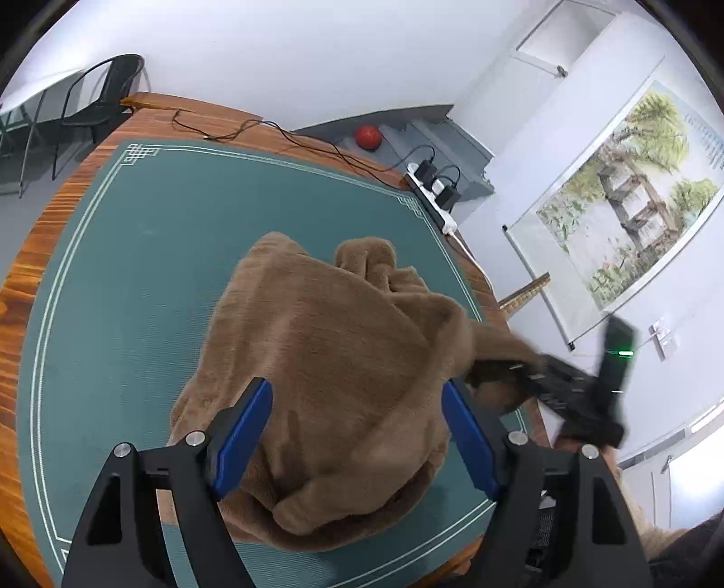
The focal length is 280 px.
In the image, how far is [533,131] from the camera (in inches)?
46.43

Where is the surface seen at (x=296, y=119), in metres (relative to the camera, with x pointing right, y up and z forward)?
(-0.440, 1.364, 1.641)

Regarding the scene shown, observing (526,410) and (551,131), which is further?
(551,131)

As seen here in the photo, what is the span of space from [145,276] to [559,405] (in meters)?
0.47

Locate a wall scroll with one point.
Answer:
[634,199]

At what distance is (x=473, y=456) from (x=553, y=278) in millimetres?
1442

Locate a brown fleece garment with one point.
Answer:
(335,353)

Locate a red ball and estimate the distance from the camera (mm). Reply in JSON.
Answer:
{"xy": [368, 137], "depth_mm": 1779}

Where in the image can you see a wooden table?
(27,272)

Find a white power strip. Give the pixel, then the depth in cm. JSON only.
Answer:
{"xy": [432, 190], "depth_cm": 74.2}

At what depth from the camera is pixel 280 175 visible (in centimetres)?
49.6

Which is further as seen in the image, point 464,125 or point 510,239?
point 464,125

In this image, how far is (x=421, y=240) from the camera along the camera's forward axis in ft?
1.99

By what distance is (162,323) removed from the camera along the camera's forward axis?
243 millimetres

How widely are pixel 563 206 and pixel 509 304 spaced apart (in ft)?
2.02

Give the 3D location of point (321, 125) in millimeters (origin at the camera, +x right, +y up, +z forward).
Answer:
(-268, 1364, 1741)

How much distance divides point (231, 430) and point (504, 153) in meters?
1.92

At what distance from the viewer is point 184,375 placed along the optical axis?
228mm

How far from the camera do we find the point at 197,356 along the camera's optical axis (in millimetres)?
246

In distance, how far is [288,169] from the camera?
524 mm

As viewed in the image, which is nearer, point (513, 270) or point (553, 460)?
point (553, 460)

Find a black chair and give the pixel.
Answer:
[104, 95]

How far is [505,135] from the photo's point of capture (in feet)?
4.63
